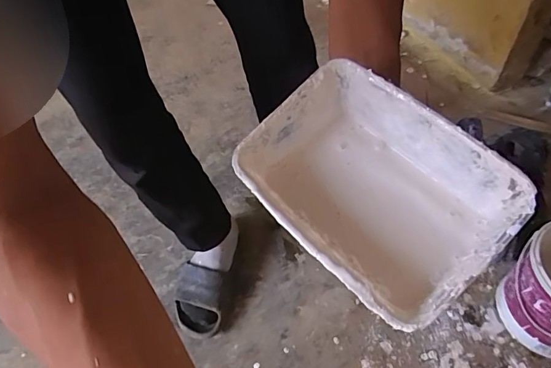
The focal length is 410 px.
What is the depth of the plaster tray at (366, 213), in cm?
28.4
